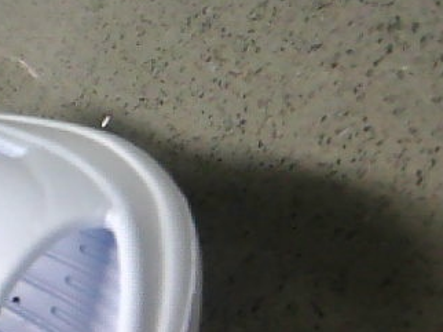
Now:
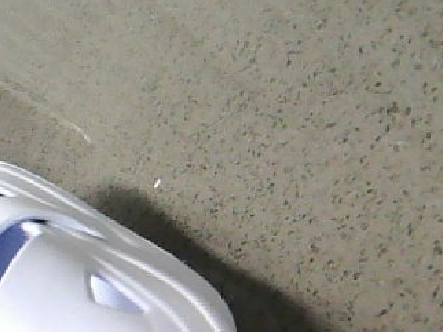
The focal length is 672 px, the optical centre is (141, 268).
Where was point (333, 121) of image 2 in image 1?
[319, 42]
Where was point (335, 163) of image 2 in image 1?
[321, 94]
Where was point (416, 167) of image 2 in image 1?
[426, 98]
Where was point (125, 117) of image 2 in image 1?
[68, 42]
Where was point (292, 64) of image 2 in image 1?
out of view
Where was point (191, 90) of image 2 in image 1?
[144, 7]
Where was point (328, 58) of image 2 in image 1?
out of view
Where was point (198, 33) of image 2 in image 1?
out of view
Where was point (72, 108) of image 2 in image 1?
[6, 32]
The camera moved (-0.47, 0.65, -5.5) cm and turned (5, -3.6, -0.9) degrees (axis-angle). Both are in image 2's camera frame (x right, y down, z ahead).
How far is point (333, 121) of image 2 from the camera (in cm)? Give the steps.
Same point in image 1: (319, 42)
Lens distortion: small
With the camera's turn undone = (319, 42) rotated by (-5, 3.6, 0.9) degrees = (363, 105)
Shift in x = 363 - 333 = 30 px
Pixels from centre = 363 - 141 = 222 px
Depth = (focal length · move right - pixels from centre · move ahead) / shift = (672 · (-0.47) - 222 · (-5.5)) / 30 = (-315.84 - (-1221)) / 30 = 905.16 / 30 = 30.2 cm
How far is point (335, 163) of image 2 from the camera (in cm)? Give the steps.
Same point in image 1: (321, 94)
Lens distortion: small
With the camera's turn undone = (321, 94) rotated by (-5, 3.6, 0.9) degrees = (366, 156)
Shift in x = 366 - 335 = 31 px
Pixels from centre = 366 - 141 = 225 px
Depth = (focal length · move right - pixels from centre · move ahead) / shift = (672 · (-0.47) - 225 · (-5.5)) / 31 = (-315.84 - (-1237.5)) / 31 = 921.66 / 31 = 29.7 cm
